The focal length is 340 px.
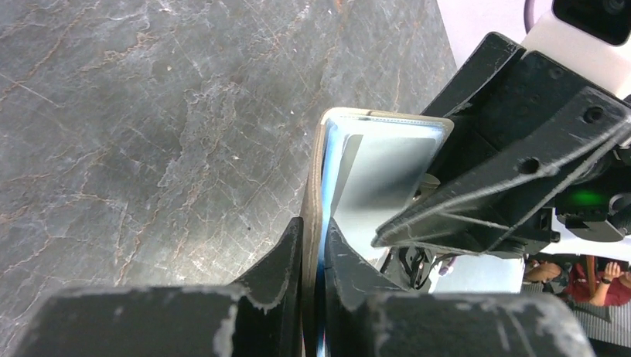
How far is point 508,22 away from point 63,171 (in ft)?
2.076

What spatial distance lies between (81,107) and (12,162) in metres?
0.042

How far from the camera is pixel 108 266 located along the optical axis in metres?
0.190

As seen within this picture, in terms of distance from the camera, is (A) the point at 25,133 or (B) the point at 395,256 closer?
(A) the point at 25,133

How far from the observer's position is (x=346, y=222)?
0.589 ft

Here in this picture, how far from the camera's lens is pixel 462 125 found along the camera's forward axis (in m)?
0.192

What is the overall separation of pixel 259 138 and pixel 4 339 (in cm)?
18.7

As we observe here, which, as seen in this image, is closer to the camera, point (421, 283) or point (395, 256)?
point (395, 256)

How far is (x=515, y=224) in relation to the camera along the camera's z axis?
7.01 inches

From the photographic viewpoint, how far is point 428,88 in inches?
19.85

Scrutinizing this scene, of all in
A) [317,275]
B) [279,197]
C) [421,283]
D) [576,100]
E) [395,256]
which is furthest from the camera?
[421,283]

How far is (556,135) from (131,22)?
239 mm

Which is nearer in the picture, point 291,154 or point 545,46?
point 545,46

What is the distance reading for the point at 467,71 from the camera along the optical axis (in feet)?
0.613

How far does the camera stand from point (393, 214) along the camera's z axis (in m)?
0.190

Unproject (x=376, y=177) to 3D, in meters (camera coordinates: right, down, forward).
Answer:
(0.030, -0.001, 0.167)

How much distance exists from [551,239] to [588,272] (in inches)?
133.38

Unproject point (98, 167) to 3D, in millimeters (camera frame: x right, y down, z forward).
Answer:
(-122, -6, 188)

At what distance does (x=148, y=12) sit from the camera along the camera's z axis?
21.0 cm

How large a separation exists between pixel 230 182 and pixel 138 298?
0.222m

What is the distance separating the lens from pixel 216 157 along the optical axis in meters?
0.242

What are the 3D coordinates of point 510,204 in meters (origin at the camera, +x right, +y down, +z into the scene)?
(0.106, 0.014, 0.179)

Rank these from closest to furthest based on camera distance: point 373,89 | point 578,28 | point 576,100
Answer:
point 576,100, point 578,28, point 373,89
